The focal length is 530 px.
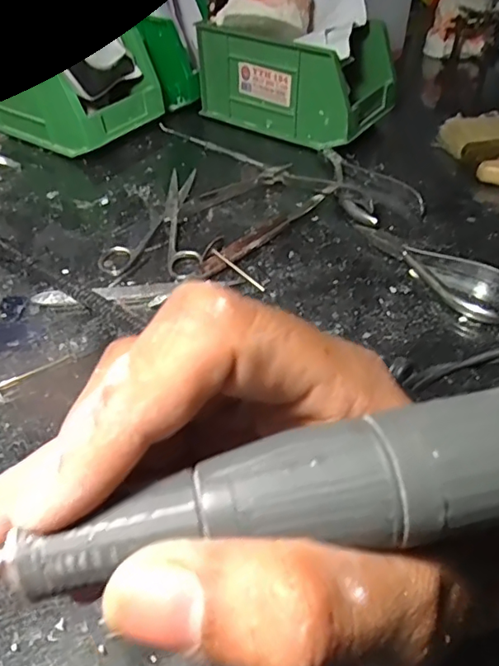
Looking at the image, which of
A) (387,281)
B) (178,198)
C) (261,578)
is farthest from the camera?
(178,198)

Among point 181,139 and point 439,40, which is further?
point 439,40

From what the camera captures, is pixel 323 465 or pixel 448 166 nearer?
pixel 323 465

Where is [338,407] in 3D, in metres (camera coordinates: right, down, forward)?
(0.019, 0.016, 0.114)

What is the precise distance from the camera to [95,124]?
453mm

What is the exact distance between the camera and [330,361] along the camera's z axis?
0.368 ft

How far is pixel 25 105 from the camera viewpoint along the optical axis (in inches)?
18.76

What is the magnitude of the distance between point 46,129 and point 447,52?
497 millimetres

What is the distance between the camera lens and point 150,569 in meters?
0.088

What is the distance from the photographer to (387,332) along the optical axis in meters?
0.321

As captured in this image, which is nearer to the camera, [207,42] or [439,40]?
[207,42]

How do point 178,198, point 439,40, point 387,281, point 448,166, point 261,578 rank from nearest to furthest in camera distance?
point 261,578 → point 387,281 → point 178,198 → point 448,166 → point 439,40

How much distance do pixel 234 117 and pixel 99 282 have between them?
10.44 inches

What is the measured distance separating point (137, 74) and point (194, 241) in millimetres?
204

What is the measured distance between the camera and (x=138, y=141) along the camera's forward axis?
503 mm

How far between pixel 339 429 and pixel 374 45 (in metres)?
0.494

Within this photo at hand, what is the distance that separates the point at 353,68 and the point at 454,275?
10.53 inches

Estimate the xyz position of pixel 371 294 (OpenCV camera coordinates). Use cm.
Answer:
(8.0, -2.5, 34.6)

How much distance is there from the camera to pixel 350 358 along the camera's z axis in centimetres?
11.7

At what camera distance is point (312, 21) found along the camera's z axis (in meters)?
0.496

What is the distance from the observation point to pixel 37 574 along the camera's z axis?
92mm

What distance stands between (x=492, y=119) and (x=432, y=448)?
1.622ft

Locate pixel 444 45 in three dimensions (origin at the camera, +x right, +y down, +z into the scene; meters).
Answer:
(0.244, -0.360, 0.662)
